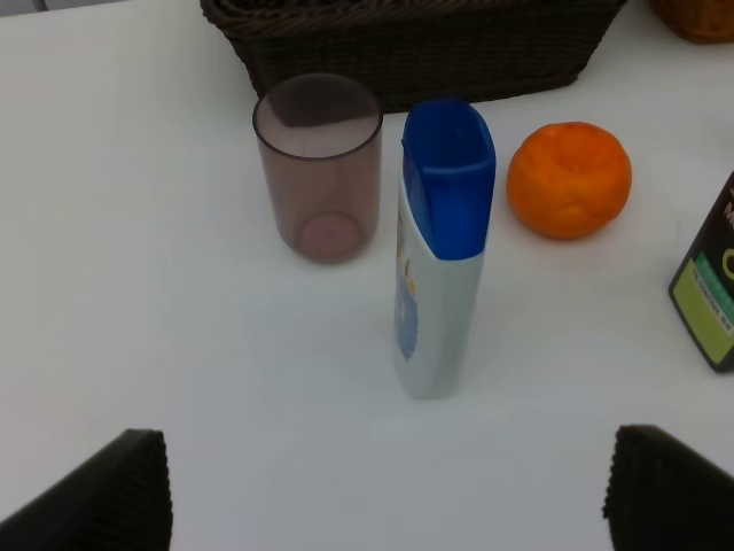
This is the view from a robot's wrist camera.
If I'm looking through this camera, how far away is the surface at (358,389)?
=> 388 millimeters
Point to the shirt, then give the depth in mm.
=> no shirt in this image
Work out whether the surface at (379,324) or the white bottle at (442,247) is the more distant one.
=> the surface at (379,324)
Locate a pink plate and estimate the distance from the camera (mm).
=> no pink plate in this image
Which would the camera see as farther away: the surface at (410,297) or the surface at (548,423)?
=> the surface at (548,423)
